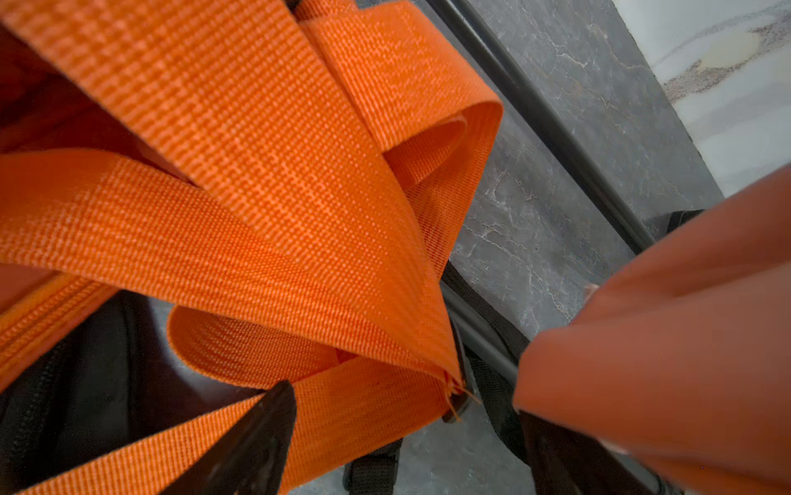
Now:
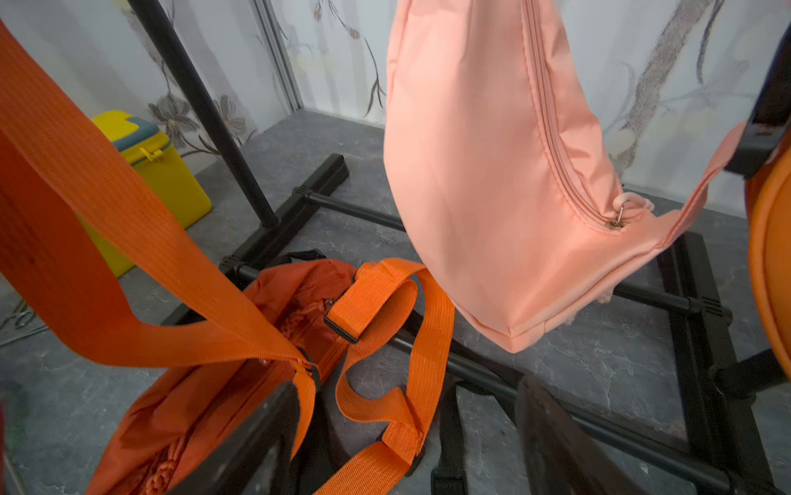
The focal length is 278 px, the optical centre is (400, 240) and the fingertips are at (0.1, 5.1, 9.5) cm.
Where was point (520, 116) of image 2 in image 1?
out of view
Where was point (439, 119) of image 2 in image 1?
out of view
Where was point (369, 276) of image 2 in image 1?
[346, 39]
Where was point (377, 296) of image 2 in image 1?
[368, 127]
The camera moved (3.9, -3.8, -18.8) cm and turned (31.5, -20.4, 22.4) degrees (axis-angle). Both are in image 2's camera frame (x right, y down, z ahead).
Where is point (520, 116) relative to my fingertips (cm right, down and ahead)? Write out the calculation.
In image 1: out of view, so can't triangulate
Estimated depth ≈ 19.3 cm
Right of the camera ≈ 8.3 cm
Down from the camera ≈ -7.9 cm
Offset = (right, down, depth) - fingertips = (8.3, -7.9, 19.3) - (0.1, 5.1, 9.5) = (8.2, -13.0, 9.8) cm
Would closing now pinch that exact spot? no
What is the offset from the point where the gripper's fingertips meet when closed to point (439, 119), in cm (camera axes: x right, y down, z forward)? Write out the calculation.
In image 1: out of view, so can't triangulate
Estimated depth ≈ 17.6 cm
Right of the camera ≈ 2.5 cm
Down from the camera ≈ -7.1 cm
Offset = (right, down, depth) - fingertips = (2.5, -7.1, 17.6) - (0.1, 5.1, 9.5) = (2.4, -12.2, 8.1) cm
Would closing now pinch that exact spot? no
